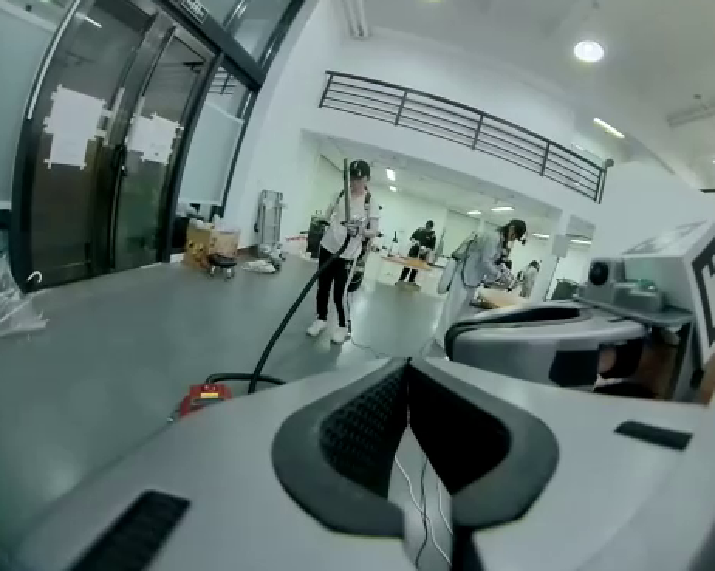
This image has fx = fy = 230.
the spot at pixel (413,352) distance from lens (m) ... 2.30
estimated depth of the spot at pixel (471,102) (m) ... 3.32
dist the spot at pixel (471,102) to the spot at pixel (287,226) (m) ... 4.55
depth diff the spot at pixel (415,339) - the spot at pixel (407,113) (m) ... -1.01
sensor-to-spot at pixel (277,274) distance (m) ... 3.43
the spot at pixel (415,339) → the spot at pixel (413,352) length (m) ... 0.28
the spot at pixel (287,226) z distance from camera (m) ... 4.84
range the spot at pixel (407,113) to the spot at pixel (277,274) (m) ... 3.65
